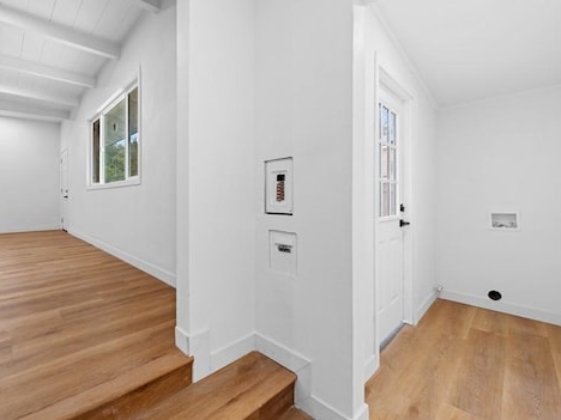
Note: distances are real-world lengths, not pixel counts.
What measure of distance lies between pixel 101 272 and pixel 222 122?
95.1 inches

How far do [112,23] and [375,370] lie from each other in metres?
4.19

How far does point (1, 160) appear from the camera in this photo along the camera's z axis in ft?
17.4

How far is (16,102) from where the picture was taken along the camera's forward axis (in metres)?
4.88

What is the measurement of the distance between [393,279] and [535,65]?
218cm

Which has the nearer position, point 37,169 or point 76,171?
point 76,171

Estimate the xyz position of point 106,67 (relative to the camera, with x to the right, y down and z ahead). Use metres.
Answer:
(-2.64, -2.15, 3.68)

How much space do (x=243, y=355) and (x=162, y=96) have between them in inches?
91.6

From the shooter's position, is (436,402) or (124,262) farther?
(124,262)

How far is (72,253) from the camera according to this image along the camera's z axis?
368 centimetres

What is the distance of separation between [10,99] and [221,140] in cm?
638

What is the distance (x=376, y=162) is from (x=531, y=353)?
78.4 inches

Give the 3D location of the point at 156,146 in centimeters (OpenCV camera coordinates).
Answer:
(-126, -64, 255)

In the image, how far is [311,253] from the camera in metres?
1.52

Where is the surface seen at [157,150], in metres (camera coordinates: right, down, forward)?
(-1.24, -0.60, 2.53)

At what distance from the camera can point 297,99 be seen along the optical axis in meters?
1.53

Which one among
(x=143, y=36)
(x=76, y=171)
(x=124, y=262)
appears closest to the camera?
(x=143, y=36)

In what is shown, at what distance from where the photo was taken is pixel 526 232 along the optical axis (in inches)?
124

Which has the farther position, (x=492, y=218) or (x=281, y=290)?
(x=492, y=218)

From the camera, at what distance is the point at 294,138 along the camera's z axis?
1.55 metres

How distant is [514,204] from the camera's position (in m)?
3.20

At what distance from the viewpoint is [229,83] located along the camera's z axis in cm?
160

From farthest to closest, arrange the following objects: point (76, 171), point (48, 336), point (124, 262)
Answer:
point (76, 171), point (124, 262), point (48, 336)
